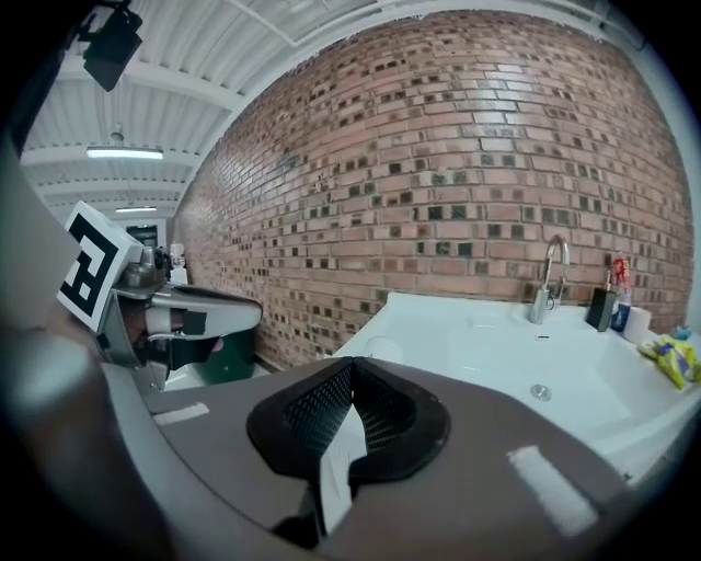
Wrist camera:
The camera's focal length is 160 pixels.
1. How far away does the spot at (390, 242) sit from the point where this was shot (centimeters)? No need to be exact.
60 cm.
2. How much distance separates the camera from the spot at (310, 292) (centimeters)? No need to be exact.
83 cm.
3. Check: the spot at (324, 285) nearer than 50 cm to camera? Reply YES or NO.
NO.
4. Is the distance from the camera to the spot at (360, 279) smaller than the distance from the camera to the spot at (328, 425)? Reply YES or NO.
NO.
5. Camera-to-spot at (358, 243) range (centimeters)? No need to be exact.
66 cm.
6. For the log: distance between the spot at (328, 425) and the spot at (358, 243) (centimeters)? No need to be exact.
63 cm.
